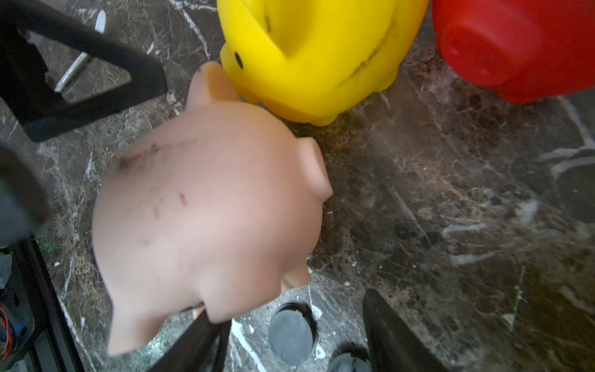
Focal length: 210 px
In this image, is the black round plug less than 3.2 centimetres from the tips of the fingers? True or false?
False.
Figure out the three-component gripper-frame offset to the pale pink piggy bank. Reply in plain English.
The arm brings its fingertips to the pale pink piggy bank by translating the gripper 3.2 centimetres left, 4.8 centimetres up and 0.1 centimetres back.
